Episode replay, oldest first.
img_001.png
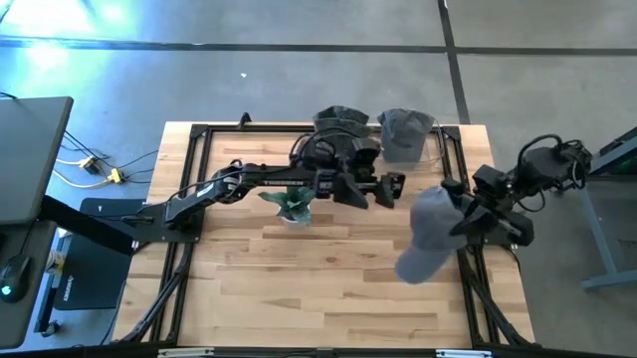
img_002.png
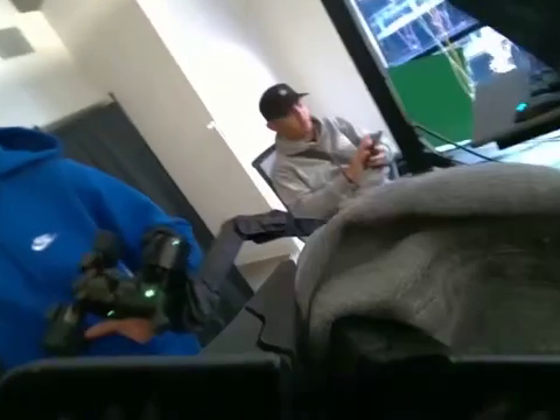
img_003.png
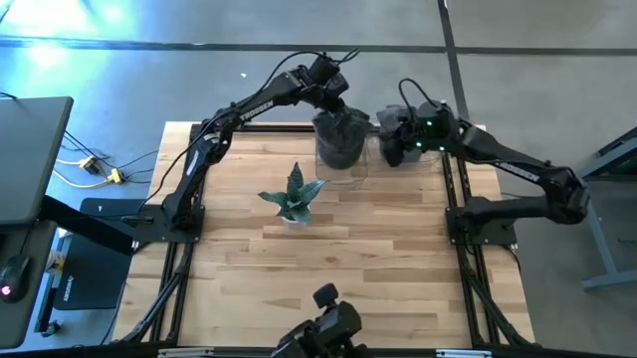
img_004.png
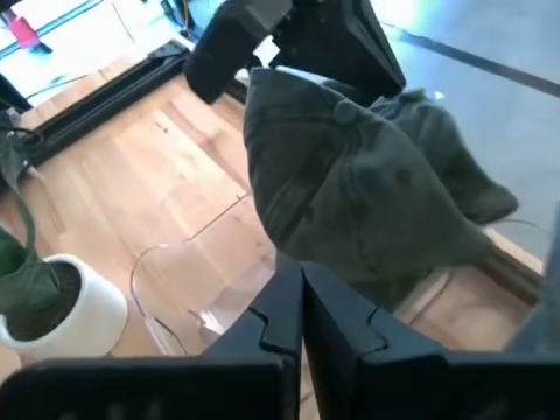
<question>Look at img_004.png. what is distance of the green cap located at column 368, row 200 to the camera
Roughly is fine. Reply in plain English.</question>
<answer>Roughly 0.2 metres from the viewpoint.</answer>
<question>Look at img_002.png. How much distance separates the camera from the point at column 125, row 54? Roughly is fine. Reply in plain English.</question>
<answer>About 3.2 metres from the camera.</answer>
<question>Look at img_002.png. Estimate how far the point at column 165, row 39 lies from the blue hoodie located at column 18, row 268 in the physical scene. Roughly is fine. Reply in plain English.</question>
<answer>Approximately 2.8 metres.</answer>
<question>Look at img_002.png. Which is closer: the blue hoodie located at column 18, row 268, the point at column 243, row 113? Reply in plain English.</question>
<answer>the blue hoodie located at column 18, row 268</answer>
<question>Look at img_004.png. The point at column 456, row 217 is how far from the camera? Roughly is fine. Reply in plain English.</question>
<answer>It's about 0.2 metres away.</answer>
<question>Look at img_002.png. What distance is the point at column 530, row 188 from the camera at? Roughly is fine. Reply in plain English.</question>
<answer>Around 0.1 metres.</answer>
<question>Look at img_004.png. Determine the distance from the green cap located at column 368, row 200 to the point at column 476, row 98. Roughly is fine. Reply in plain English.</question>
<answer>It's about 1.6 metres.</answer>
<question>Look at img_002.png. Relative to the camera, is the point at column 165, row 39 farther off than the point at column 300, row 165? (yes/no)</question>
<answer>yes</answer>
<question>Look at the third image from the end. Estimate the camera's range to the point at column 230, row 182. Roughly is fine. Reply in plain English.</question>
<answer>I'd say 3.3 metres.</answer>
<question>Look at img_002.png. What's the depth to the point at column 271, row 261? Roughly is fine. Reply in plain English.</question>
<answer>I'd say 3.9 metres.</answer>
